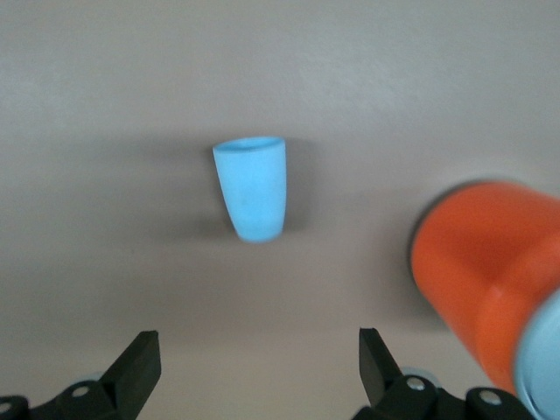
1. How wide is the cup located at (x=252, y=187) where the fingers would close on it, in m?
0.070 m
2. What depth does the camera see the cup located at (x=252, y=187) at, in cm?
34.7 cm
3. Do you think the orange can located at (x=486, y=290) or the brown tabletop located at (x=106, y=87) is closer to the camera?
the orange can
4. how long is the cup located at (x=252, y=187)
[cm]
12.2 cm
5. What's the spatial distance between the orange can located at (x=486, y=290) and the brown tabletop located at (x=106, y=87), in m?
0.437 m
